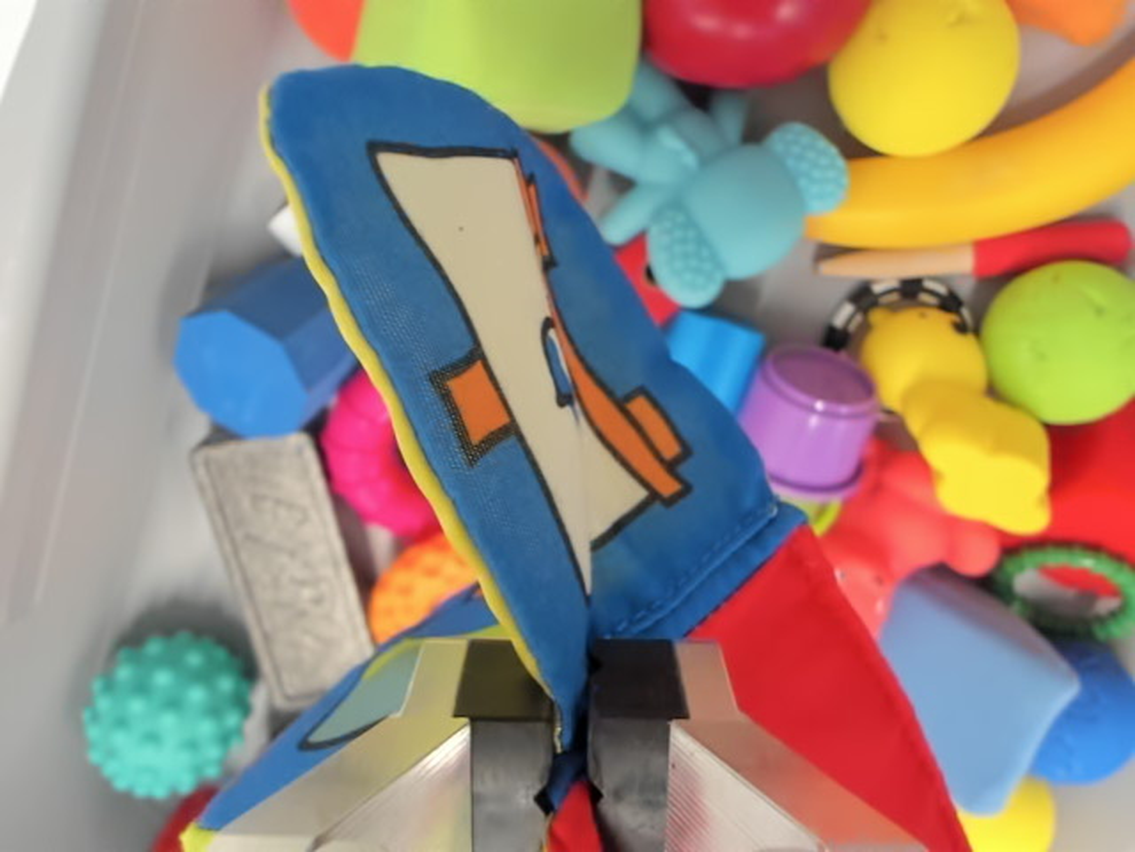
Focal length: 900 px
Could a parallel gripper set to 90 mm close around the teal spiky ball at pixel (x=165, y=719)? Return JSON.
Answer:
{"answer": true}
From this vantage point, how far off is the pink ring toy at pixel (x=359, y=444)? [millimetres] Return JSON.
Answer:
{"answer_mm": 349}
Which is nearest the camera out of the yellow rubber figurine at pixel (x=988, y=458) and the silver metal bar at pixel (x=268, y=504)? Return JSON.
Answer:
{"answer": "yellow rubber figurine"}
